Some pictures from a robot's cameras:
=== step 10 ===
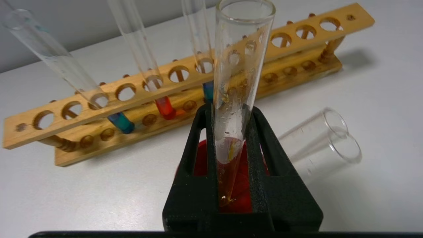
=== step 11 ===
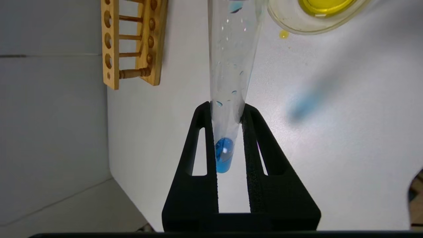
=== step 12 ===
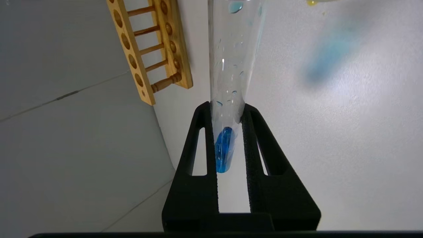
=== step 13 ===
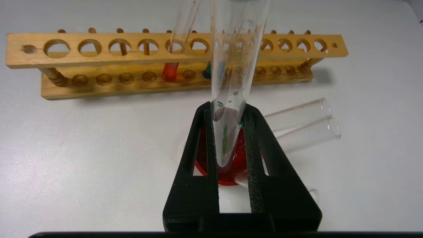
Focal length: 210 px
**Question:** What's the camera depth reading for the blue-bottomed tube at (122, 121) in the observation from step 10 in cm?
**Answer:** 26.2

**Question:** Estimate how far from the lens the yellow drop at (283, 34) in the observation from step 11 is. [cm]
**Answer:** 22.6

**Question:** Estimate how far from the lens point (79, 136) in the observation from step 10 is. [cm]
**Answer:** 29.1

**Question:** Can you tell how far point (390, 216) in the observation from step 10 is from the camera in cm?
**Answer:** 22.6

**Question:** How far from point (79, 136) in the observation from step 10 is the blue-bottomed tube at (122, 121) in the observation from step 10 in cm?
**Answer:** 8.0

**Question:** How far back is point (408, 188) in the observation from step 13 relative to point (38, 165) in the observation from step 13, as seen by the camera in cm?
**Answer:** 11.5

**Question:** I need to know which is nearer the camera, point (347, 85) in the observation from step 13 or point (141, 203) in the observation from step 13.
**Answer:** point (141, 203) in the observation from step 13

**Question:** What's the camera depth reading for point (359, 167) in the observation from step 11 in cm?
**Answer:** 20.5

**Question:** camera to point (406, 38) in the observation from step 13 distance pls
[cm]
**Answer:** 50.8

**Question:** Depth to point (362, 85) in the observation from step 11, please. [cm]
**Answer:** 18.9

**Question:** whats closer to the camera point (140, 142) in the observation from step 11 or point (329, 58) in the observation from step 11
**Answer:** point (329, 58) in the observation from step 11

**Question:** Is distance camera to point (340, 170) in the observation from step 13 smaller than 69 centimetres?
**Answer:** Yes.

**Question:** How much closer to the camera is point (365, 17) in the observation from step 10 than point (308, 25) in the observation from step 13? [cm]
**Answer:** 20.4

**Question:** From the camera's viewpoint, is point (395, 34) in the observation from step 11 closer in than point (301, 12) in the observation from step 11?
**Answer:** Yes.

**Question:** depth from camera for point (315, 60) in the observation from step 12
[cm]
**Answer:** 20.1

